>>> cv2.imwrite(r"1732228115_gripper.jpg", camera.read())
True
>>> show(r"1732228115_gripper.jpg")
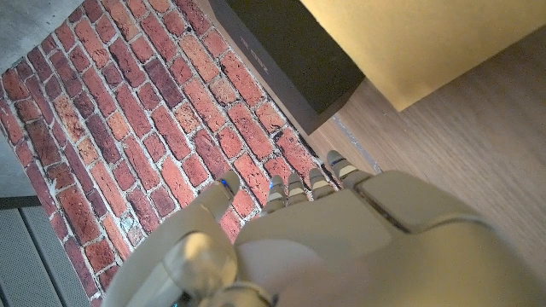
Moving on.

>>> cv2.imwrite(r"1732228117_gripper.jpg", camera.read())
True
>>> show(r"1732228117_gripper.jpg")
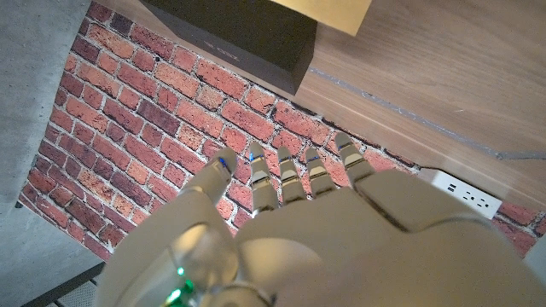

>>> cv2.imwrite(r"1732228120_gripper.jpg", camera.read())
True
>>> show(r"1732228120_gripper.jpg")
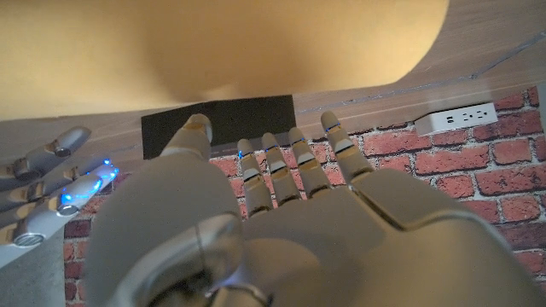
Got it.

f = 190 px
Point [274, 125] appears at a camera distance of two hundred twenty-two millimetres.
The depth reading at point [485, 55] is two hundred thirty-three millimetres.
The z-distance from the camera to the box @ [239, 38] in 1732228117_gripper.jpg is two hundred two millimetres.
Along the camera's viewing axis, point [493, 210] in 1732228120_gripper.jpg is five hundred twelve millimetres out.
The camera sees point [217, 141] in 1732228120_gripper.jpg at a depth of two hundred thirty-one millimetres.
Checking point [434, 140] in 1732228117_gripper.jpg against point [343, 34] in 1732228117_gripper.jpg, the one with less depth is point [343, 34] in 1732228117_gripper.jpg.
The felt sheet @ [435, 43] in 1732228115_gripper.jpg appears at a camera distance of one hundred five millimetres.
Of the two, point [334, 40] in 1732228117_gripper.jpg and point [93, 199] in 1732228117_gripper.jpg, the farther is point [93, 199] in 1732228117_gripper.jpg.
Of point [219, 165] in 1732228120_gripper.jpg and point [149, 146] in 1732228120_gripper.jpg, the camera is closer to point [149, 146] in 1732228120_gripper.jpg.
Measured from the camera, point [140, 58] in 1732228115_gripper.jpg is six hundred forty-four millimetres away.
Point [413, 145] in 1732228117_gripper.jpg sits three hundred eighty-five millimetres from the camera.
